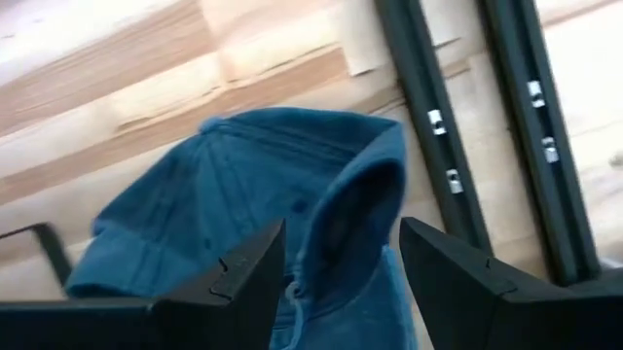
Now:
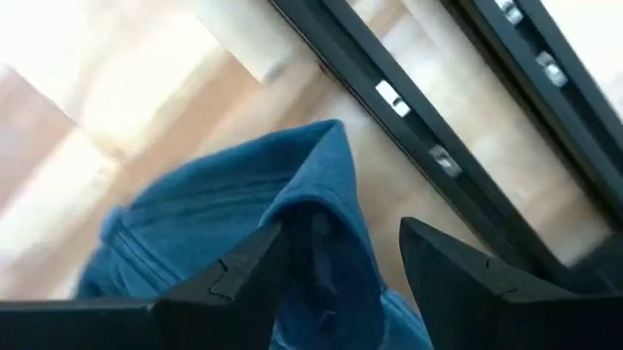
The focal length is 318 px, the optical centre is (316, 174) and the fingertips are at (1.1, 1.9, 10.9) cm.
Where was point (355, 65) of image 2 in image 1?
[421, 91]
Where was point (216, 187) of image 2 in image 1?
[291, 132]
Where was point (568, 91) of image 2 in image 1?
[555, 168]
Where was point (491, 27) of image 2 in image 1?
[520, 105]
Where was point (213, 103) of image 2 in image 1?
[312, 74]
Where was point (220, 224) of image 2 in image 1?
[281, 161]
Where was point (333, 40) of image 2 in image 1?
[413, 66]
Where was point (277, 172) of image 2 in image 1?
[338, 142]
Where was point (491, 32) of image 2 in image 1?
[519, 109]
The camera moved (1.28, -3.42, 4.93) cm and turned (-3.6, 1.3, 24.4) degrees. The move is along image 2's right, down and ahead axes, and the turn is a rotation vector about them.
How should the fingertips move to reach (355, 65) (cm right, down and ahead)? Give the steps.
Match in image 1: (421, 91)
Lens distortion: small
Without the rotation = (421, 91) rotated by (3.6, -1.3, -24.4) degrees = (367, 35)
Shift in y = 35 − 65 = -30 px
Pixels from centre = 35 − 174 = -139 px
Depth = (focal length × move down − pixels from centre × move ahead) / shift = (318 × (-3.42) − (-139) × 4.93) / (-30) = (-1087.56 − (-685.27)) / (-30) = -402.29 / (-30) = 13.4 cm
Right of the camera = (x − centre x) × depth / focal length = (355 − 316) × 13.4 / 318 = 1.6 cm
Down from the camera = (y − centre y) × depth / focal length = (65 − 174) × 13.4 / 318 = -4.6 cm
From the fingertips = (right, down, depth) − fingertips = (1.6, -4.6, 13.4) − (1.1, 1.9, 10.9) = (0.5, -6.5, 2.5) cm
Would closing now pinch that exact spot? no
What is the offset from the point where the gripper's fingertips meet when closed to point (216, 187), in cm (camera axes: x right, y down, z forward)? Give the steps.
Match in image 1: (291, 132)
Lens distortion: small
Without the rotation = (291, 132) rotated by (3.6, -1.3, -24.4) degrees = (264, 128)
Shift in y = 128 − 187 = -59 px
Pixels from centre = 128 − 174 = -46 px
Depth = (focal length × move down − pixels from centre × move ahead) / shift = (318 × (-3.42) − (-46) × 4.93) / (-59) = (-1087.56 − (-226.78)) / (-59) = -860.78 / (-59) = 14.6 cm
Right of the camera = (x − centre x) × depth / focal length = (216 − 316) × 14.6 / 318 = -4.6 cm
Down from the camera = (y − centre y) × depth / focal length = (187 − 174) × 14.6 / 318 = 0.6 cm
From the fingertips = (right, down, depth) − fingertips = (-4.6, 0.6, 14.6) − (1.1, 1.9, 10.9) = (-5.7, -1.3, 3.7) cm
Would closing now pinch that exact spot? no
